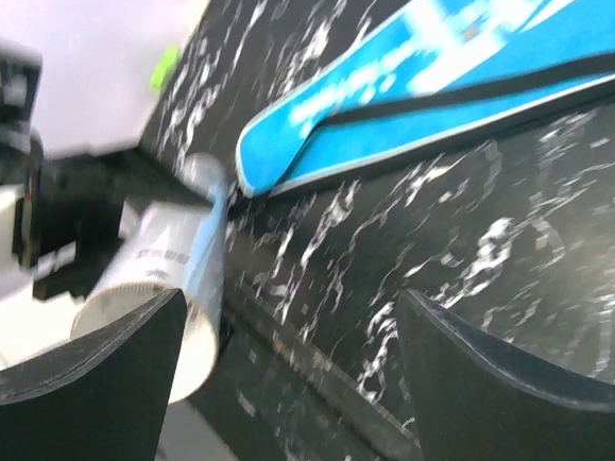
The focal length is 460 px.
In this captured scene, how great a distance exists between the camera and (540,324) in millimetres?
365

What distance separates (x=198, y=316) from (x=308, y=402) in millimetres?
297

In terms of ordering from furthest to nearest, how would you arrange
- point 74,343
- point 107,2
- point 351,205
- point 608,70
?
point 107,2 → point 351,205 → point 608,70 → point 74,343

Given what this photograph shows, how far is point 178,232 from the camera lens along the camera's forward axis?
0.921 ft

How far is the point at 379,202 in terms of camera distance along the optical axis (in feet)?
1.52

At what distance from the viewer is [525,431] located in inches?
2.70

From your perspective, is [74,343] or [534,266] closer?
[74,343]

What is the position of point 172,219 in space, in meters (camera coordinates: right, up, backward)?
(-0.092, 0.007, -0.310)

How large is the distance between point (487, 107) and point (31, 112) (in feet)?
1.24

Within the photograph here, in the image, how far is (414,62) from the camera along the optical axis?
1.503ft

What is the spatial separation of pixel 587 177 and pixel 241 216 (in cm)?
36.0

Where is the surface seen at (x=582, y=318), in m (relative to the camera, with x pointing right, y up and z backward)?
(0.209, -0.067, -0.350)

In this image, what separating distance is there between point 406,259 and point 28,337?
0.37m

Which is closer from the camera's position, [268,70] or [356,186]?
[356,186]

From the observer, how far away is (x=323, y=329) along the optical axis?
46.8cm

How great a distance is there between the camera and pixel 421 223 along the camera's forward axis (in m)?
0.44

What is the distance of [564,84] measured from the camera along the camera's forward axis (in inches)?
14.92

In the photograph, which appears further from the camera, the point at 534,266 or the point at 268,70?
the point at 268,70

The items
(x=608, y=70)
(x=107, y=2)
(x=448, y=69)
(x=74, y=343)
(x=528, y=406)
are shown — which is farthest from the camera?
(x=107, y=2)

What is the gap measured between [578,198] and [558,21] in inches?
6.04

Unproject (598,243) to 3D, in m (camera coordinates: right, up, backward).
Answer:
(0.223, -0.010, -0.355)

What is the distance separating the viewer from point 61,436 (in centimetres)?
7.1

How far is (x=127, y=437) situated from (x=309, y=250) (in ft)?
1.31
